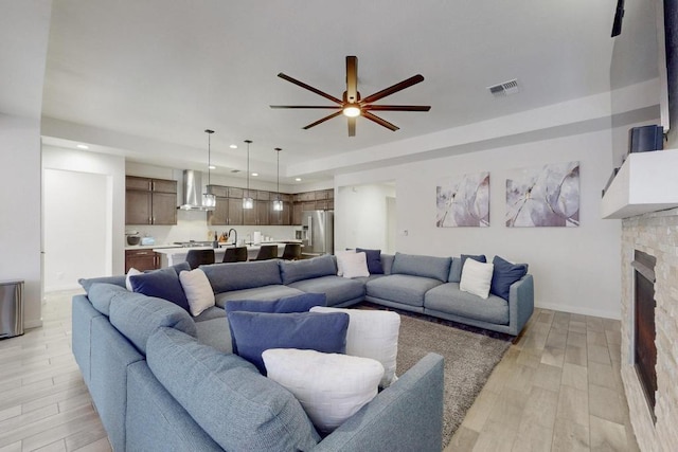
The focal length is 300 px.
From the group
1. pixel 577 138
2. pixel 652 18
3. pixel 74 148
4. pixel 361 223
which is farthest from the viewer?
pixel 361 223

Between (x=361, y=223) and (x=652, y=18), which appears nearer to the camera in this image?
(x=652, y=18)

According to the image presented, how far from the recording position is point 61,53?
9.04 feet

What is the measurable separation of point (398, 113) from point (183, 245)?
5.23 metres

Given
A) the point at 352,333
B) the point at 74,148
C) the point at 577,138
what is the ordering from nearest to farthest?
1. the point at 352,333
2. the point at 577,138
3. the point at 74,148

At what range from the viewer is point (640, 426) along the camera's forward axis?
1636 mm

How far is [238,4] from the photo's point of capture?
2182mm

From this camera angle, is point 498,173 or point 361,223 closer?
point 498,173

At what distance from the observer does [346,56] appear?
267 centimetres

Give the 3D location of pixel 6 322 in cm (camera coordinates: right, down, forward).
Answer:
(-363, 105, 328)

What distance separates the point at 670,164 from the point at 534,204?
12.7ft

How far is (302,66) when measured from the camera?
3.01 meters

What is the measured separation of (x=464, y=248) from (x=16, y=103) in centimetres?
615

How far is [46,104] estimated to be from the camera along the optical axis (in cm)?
384

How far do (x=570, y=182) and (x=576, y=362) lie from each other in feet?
8.43

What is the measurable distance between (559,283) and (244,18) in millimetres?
4985

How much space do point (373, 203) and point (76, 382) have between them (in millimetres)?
6912

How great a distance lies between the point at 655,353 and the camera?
1485 millimetres

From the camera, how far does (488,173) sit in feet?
15.9

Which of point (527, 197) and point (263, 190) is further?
point (263, 190)

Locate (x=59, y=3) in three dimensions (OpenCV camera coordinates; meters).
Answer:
(-1.99, -1.59, 2.14)

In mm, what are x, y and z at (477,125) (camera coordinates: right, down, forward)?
(2053, -1495, 4457)

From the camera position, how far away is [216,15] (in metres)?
2.29
